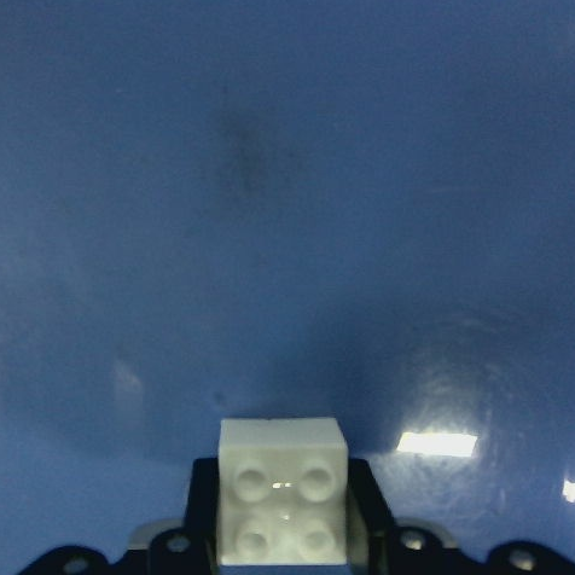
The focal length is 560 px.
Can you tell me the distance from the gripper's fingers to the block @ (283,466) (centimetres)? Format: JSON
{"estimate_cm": 2.2}
